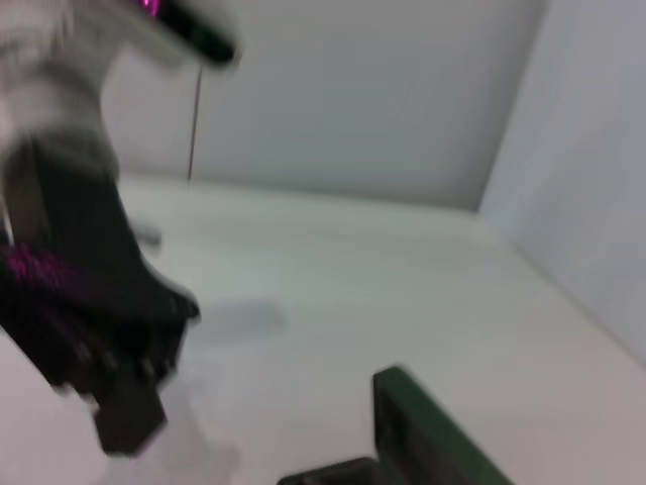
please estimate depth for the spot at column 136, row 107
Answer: Estimated at 665 millimetres.
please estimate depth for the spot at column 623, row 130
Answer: Estimated at 601 millimetres.
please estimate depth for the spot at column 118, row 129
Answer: Estimated at 672 millimetres.
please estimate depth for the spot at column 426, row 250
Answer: Estimated at 734 millimetres.
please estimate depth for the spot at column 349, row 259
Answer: Estimated at 672 millimetres.
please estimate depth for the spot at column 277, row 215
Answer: Estimated at 743 millimetres.
